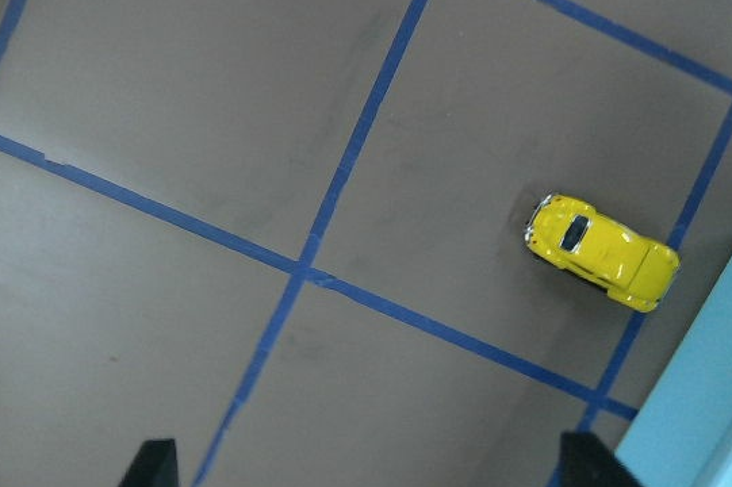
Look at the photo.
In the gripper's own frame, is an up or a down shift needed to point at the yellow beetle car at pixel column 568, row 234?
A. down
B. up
B
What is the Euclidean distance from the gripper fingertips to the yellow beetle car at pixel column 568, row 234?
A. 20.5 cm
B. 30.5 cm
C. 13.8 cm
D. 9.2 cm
B
